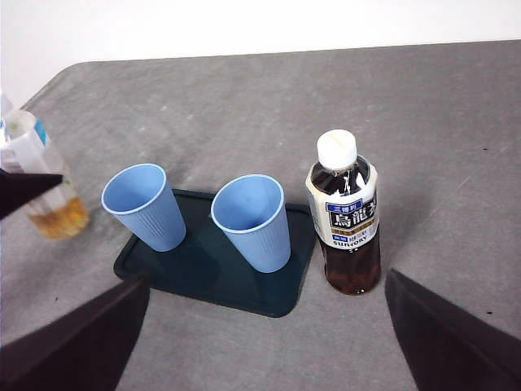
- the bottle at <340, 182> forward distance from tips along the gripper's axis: 7.0 in
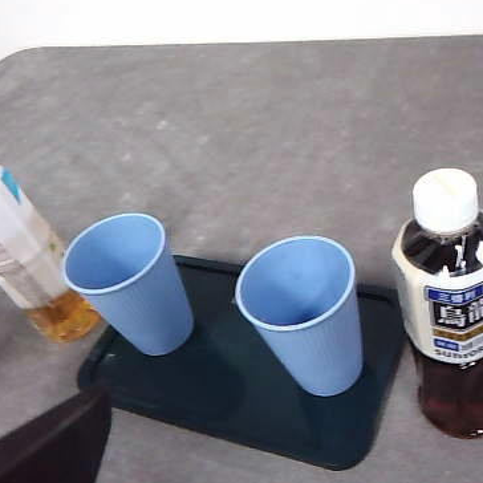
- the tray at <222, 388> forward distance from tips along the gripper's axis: 12.2 in
